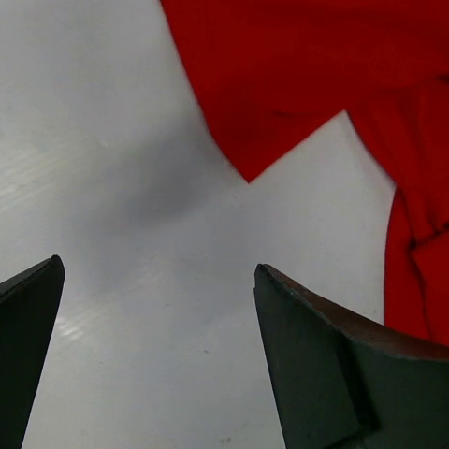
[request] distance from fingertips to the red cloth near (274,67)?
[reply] 17.9 cm away.
